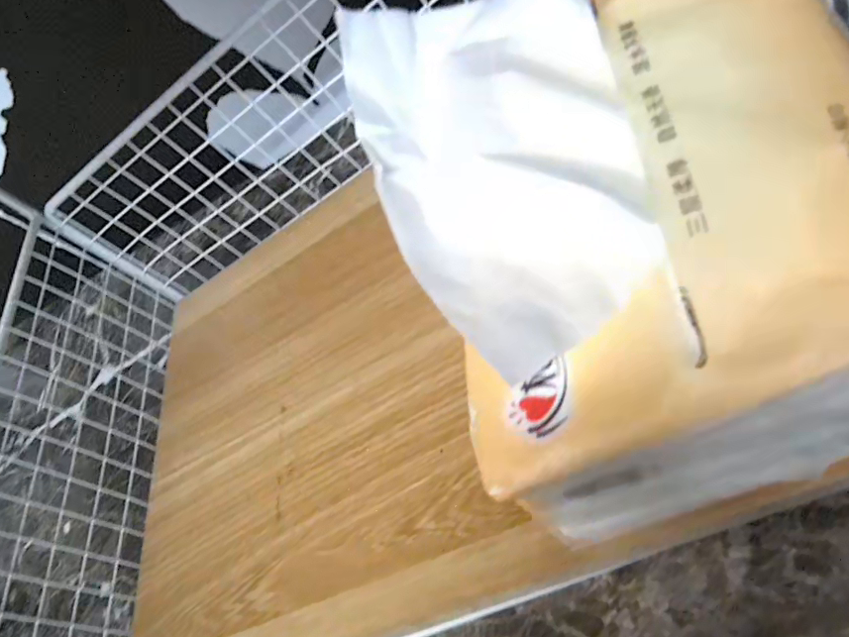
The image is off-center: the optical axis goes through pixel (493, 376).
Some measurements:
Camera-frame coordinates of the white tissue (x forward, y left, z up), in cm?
(16.0, 0.2, 6.4)
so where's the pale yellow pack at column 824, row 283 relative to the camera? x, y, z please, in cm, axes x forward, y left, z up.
(11.1, -5.5, 1.7)
